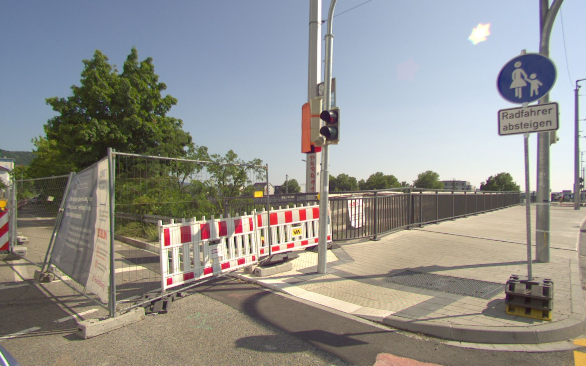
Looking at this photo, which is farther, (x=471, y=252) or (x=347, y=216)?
(x=347, y=216)

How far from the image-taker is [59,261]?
8.50 meters

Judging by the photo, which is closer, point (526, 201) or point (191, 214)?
point (191, 214)

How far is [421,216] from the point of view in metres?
12.0

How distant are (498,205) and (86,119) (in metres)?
27.3

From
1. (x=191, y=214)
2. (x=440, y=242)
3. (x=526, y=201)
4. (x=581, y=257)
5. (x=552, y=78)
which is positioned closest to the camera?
(x=552, y=78)

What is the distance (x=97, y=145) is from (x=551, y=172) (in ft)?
71.3

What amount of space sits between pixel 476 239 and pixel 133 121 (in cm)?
1753

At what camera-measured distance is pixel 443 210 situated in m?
14.0

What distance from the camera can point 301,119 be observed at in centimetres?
654

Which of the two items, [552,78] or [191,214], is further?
[191,214]

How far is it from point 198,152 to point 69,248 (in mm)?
10605

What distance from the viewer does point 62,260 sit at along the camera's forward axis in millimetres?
8678

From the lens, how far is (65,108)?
2057 cm

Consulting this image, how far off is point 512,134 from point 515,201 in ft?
108

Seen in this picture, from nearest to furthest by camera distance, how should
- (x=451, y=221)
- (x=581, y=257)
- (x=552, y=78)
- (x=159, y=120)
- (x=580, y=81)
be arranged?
(x=580, y=81), (x=552, y=78), (x=581, y=257), (x=451, y=221), (x=159, y=120)

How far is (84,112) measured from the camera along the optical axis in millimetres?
19823

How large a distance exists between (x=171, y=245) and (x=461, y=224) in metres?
10.8

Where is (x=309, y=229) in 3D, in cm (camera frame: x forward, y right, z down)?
(948, 43, 123)

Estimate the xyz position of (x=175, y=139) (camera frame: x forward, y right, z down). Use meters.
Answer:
(18.97, -6.56, -2.37)

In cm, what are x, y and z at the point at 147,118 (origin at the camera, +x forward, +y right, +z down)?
(2087, -895, -384)

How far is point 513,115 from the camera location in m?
4.35

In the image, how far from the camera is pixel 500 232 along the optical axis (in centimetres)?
1153
